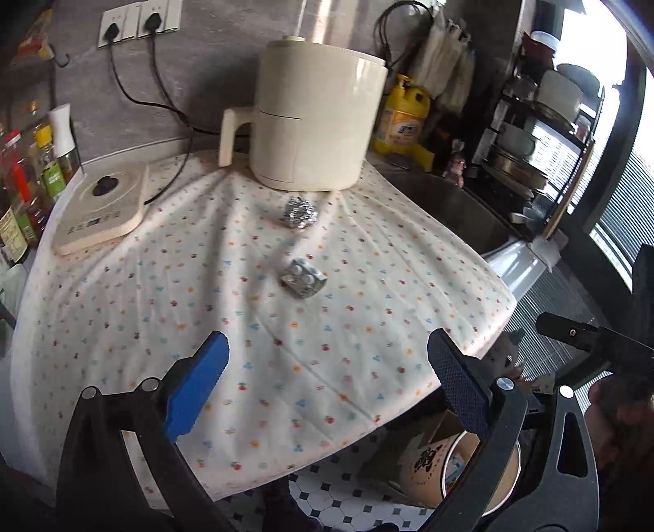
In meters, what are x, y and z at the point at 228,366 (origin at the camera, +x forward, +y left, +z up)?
(0.198, 0.087, -0.092)

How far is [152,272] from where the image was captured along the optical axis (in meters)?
0.25

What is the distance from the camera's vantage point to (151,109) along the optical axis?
35.0 cm

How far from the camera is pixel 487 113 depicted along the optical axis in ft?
1.86

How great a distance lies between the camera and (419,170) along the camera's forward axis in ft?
2.10

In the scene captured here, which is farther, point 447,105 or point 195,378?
point 447,105

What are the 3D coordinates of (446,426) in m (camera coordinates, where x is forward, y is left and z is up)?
(0.617, -0.385, -0.530)

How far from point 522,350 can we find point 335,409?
981 mm

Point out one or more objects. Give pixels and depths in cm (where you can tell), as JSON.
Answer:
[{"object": "empty pill blister pack", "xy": [303, 278], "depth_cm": 26.6}, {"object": "crumpled foil ball", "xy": [301, 211], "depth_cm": 32.6}, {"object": "dotted tablecloth", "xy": [164, 311], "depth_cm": 22.0}, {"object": "white trash bin", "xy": [506, 479]}, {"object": "cream air fryer", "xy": [315, 118], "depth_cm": 32.3}]

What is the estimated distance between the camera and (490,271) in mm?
359

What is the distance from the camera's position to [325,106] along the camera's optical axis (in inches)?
12.32

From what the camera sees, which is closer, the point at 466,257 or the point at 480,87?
the point at 466,257

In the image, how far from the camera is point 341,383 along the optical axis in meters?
0.21

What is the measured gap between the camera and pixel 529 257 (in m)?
0.46

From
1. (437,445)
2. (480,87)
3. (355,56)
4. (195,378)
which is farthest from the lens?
(480,87)

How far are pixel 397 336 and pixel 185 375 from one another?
0.745 feet

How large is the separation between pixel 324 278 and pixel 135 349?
213 mm

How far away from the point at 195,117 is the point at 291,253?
0.40m
